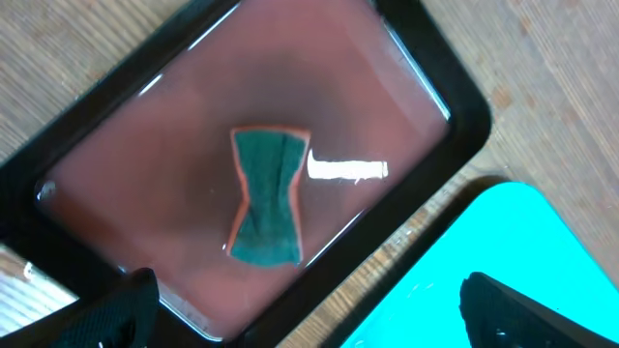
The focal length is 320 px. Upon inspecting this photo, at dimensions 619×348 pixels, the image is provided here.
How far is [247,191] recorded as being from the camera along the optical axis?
0.203 meters

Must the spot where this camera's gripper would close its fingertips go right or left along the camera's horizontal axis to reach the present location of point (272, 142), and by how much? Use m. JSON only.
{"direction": "left", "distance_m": 0.023}

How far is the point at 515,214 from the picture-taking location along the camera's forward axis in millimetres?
281

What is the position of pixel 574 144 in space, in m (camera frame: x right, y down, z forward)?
(0.244, -0.029, 0.288)

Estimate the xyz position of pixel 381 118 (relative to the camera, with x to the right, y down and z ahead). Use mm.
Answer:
(53, -43, 238)

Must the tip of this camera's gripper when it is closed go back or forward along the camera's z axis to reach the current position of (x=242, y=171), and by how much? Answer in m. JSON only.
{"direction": "forward", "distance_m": 0.105}

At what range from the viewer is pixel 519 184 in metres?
0.259

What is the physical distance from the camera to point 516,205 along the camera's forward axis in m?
0.275

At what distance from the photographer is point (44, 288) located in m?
0.210

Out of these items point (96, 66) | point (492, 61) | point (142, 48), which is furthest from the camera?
point (492, 61)

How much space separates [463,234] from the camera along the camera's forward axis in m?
0.275

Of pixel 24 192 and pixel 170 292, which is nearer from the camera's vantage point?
pixel 24 192

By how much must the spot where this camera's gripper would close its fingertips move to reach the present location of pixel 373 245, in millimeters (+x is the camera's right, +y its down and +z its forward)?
(44, 14, 121)

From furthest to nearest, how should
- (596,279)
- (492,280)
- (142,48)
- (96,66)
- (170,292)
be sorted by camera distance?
1. (596,279)
2. (170,292)
3. (96,66)
4. (142,48)
5. (492,280)

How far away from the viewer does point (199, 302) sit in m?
0.231

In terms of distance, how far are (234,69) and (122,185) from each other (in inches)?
4.21

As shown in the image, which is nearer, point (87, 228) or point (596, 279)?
point (87, 228)

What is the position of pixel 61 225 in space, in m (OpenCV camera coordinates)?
(-0.162, 0.033, 0.201)

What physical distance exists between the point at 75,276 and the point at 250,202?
11.1 cm

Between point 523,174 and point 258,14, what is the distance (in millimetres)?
261

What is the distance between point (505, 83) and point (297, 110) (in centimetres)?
18.1

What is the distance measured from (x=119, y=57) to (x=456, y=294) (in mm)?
324

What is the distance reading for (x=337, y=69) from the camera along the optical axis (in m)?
0.225

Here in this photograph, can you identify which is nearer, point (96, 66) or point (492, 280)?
point (492, 280)

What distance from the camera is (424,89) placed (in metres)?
0.241

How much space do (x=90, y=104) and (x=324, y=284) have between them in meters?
0.182

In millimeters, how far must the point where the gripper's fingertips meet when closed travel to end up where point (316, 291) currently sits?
134
